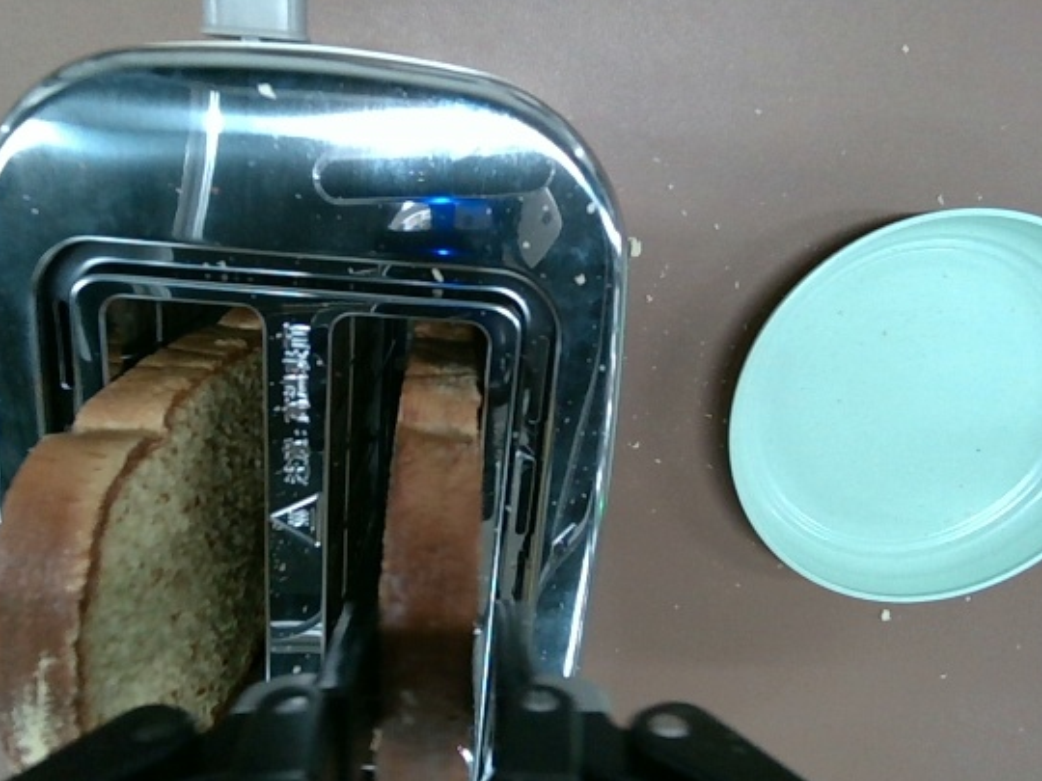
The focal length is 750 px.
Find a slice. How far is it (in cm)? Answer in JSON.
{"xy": [435, 469], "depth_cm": 15.0}
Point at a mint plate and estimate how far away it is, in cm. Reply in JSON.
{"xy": [919, 400], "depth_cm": 36.7}
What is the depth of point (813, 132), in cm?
33.5
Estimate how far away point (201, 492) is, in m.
0.18
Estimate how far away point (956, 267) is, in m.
0.34
